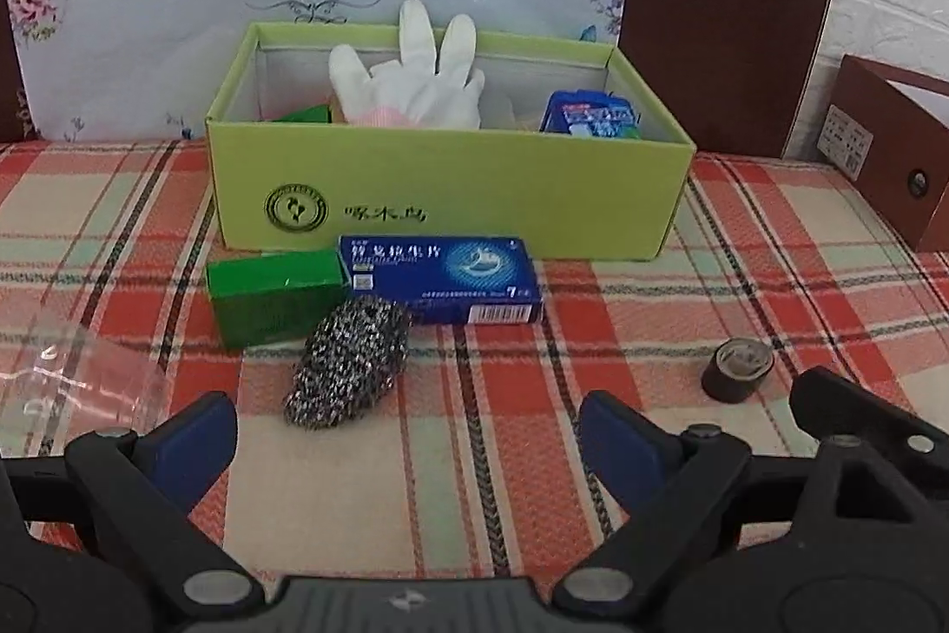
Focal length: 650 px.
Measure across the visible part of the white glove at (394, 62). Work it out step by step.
Actual span ≈ 9.9 cm
Opposite edges: (329, 61), (471, 64)
Span in pixels = √((471 - 329)² + (64 - 61)²) = 142 px
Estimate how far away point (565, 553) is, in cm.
24.4
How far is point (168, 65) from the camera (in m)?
0.461
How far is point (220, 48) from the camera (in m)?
0.457
